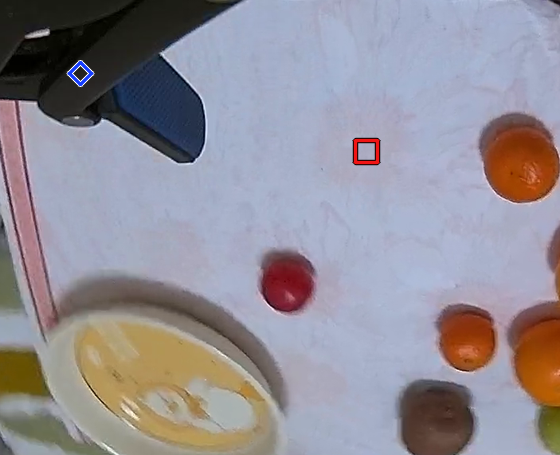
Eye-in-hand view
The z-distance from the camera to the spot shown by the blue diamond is 83mm.
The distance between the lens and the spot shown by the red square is 309mm.
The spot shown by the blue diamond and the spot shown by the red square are 238mm apart.
